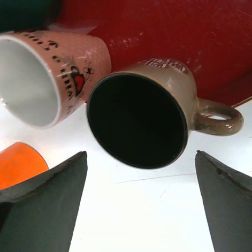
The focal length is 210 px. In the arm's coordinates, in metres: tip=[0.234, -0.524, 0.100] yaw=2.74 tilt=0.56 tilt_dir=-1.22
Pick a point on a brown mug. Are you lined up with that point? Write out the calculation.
Brown mug: at (137, 120)
Spot straight below the gripper: (141, 154)
Error right in the image ≈ -0.011 m
Error up in the image ≈ 0.017 m
Image right, in the arm's axes = (cos(yaw), sin(yaw)) = (cos(2.74), sin(2.74)) = (-0.920, 0.391)
Image up, in the arm's axes = (-sin(yaw), cos(yaw)) = (-0.391, -0.920)
Move = error right × image right + error up × image up = -0.011 × (-0.920, 0.391) + 0.017 × (-0.391, -0.920) = (0.003, -0.020) m
Goal = tip + move = (0.234, -0.524) + (0.003, -0.020) = (0.237, -0.544) m
Length of the move = √(0.003² + (-0.020)²) = 0.02022 m
Lined up (within 0.02 m)? 0.02022 ≥ 0.02, so no
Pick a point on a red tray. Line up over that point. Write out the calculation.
Red tray: at (228, 43)
Spot straight below the gripper: (141, 154)
Error right in the image ≈ 0.042 m
Error up in the image ≈ 0.069 m
Image right, in the arm's axes = (cos(yaw), sin(yaw)) = (cos(2.74), sin(2.74)) = (-0.920, 0.391)
Image up, in the arm's axes = (-sin(yaw), cos(yaw)) = (-0.391, -0.920)
Move = error right × image right + error up × image up = 0.042 × (-0.920, 0.391) + 0.069 × (-0.391, -0.920) = (-0.066, -0.047) m
Goal = tip + move = (0.234, -0.524) + (-0.066, -0.047) = (0.168, -0.571) m
Length of the move = √((-0.066)² + (-0.047)²) = 0.081 m
Lined up already (within 0.02 m)? 0.081 ≥ 0.02, so no
